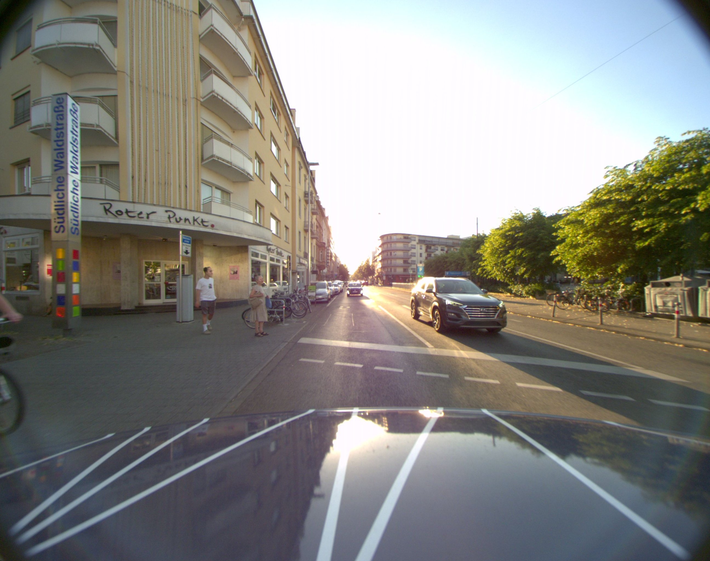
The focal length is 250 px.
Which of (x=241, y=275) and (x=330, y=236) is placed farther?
(x=330, y=236)

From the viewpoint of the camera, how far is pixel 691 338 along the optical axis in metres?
7.37

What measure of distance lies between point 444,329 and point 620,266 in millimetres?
10350

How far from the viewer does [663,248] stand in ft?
32.9

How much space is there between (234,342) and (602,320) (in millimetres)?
14025

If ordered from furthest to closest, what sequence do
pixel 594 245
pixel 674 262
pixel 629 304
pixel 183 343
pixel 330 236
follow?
pixel 330 236 → pixel 594 245 → pixel 629 304 → pixel 674 262 → pixel 183 343

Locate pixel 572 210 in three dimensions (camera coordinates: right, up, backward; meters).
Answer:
(12.59, 4.23, -14.54)

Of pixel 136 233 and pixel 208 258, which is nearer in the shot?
pixel 136 233

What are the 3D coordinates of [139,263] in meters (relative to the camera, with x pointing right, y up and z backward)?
(-10.74, 0.97, -12.31)

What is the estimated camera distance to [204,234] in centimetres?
1072

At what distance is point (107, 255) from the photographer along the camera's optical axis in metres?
12.0

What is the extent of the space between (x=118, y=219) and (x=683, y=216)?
72.4 ft

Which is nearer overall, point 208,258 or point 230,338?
point 230,338

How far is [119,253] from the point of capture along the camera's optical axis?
35.4 ft

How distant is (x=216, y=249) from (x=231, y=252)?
2.68ft

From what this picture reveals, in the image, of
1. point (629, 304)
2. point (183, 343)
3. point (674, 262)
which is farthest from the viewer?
point (629, 304)

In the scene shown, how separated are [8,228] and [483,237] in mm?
39933

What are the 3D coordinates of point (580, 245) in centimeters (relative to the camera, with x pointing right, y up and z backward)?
(1264, 212, -1409)

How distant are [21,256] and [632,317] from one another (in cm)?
2828

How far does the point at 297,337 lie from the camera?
7.26 metres

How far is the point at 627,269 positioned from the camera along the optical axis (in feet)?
36.0

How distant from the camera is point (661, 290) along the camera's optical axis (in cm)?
922

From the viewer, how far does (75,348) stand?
19.1 ft
